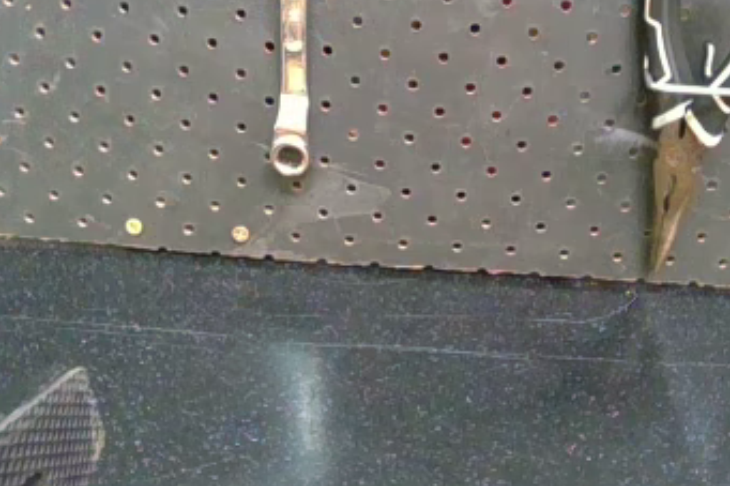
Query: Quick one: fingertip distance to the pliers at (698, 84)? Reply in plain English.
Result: My estimate: 22.5 cm.
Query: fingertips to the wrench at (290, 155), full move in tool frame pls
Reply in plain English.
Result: Move the gripper 7.3 cm to the left, 7.4 cm down and 21.4 cm forward.
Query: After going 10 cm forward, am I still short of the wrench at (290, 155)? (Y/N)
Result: Y
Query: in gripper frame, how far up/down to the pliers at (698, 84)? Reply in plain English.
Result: Move the gripper 2.8 cm down.
